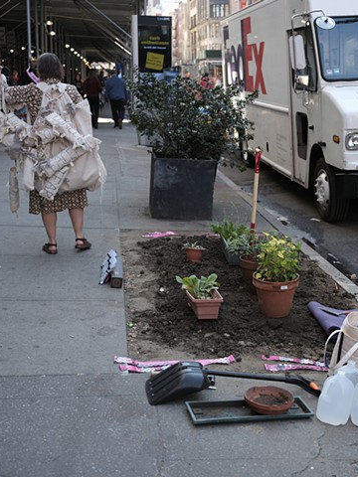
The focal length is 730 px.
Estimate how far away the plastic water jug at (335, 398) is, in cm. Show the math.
Edges: (342, 371), (329, 425)
Real size ≈ 30.5 cm
Apparent size = sqrt((342 - 329)^2 + (425 - 371)^2) = 56 px
Distance from the camera = focal length * real size / apparent size = 730 * 30.5 / 56 = 397.6 cm
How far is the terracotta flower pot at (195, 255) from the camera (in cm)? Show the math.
Edges: (184, 250), (204, 250)
Real size ≈ 18.8 cm
Apparent size = 204 - 184 = 20 px
Distance from the camera = focal length * real size / apparent size = 730 * 18.8 / 20 = 686.2 cm
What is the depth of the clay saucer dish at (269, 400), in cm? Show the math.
Edges: (244, 399), (294, 399)
Real size ≈ 28.5 cm
Apparent size = 294 - 244 = 50 px
Distance from the camera = focal length * real size / apparent size = 730 * 28.5 / 50 = 416.1 cm
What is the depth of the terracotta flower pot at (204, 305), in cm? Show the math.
Edges: (187, 300), (223, 300)
Real size ≈ 26.6 cm
Apparent size = 223 - 187 = 36 px
Distance from the camera = focal length * real size / apparent size = 730 * 26.6 / 36 = 539.4 cm
